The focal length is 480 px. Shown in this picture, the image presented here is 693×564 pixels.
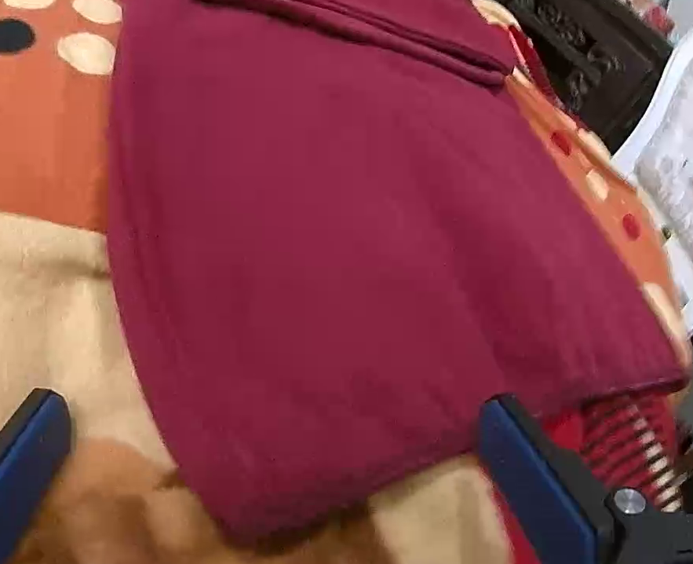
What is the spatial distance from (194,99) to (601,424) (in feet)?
0.74

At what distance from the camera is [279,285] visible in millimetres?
145

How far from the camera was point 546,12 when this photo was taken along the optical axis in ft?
3.60

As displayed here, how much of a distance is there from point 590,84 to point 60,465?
51.39 inches

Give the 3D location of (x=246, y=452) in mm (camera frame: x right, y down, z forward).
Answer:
(-23, 41, 108)

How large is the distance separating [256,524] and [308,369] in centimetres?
4.6

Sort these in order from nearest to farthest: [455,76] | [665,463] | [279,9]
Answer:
[665,463], [279,9], [455,76]

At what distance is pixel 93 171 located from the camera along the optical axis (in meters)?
0.14

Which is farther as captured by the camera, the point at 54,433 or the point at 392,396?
the point at 392,396

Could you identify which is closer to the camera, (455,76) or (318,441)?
(318,441)

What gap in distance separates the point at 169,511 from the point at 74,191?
0.10 meters

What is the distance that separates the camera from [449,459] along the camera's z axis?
13.8 centimetres

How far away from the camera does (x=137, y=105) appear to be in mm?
155

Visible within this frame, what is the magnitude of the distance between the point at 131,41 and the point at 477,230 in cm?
17.4

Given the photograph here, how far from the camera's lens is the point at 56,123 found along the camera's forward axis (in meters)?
0.14

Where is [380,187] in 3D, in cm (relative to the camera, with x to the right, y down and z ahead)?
(1.5, -4.0, 20.5)

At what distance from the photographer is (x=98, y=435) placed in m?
0.10

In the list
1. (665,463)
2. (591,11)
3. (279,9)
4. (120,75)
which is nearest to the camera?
(120,75)

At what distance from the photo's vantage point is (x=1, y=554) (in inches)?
2.36

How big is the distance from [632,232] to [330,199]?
0.46m

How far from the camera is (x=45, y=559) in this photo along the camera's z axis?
7.3 centimetres

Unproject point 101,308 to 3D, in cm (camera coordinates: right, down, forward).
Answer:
(-6.3, 0.7, 11.4)

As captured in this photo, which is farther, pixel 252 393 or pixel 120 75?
pixel 120 75
